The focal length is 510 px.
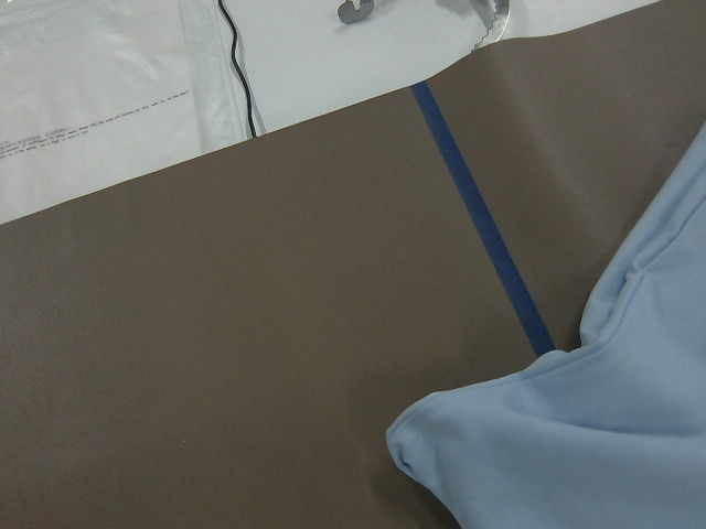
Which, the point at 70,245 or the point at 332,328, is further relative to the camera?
the point at 70,245

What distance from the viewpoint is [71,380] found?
279 millimetres

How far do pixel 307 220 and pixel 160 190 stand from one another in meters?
0.099

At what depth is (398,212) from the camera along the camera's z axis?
0.289 meters

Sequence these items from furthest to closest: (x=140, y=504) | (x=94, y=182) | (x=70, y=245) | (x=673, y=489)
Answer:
(x=94, y=182) → (x=70, y=245) → (x=140, y=504) → (x=673, y=489)

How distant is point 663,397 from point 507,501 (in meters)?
0.085

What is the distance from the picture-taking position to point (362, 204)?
0.295 metres

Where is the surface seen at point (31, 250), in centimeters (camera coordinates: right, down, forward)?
(-19.9, -1.0, 31.7)

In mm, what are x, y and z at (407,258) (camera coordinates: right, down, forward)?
(29, -5, 278)

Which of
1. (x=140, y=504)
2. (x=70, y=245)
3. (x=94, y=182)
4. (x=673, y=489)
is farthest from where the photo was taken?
(x=94, y=182)

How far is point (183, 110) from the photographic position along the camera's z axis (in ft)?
1.561

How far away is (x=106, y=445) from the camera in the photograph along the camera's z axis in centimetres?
26.2

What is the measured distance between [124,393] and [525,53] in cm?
30.6

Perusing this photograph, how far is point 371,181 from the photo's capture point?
0.300 m

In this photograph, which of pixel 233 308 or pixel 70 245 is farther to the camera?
pixel 70 245

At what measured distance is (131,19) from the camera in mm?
527

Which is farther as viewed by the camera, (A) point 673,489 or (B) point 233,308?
(B) point 233,308

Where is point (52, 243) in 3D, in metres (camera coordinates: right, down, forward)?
(-0.186, -0.015, 0.316)

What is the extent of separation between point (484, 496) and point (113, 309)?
0.722 feet

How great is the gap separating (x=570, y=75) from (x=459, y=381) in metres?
0.197

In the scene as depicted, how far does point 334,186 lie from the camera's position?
302mm

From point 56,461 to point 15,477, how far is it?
23mm

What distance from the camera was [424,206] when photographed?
0.288 meters
